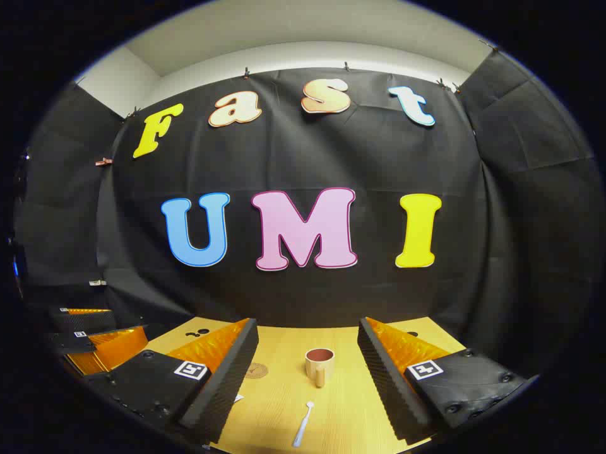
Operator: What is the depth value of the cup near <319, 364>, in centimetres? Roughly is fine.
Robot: 38 centimetres
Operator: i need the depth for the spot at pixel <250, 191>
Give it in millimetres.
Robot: 682 millimetres
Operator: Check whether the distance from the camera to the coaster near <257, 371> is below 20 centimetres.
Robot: nope
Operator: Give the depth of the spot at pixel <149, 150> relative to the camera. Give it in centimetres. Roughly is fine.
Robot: 67 centimetres
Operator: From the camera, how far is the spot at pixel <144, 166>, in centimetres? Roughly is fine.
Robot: 67 centimetres
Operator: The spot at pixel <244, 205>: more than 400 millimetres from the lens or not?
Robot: yep
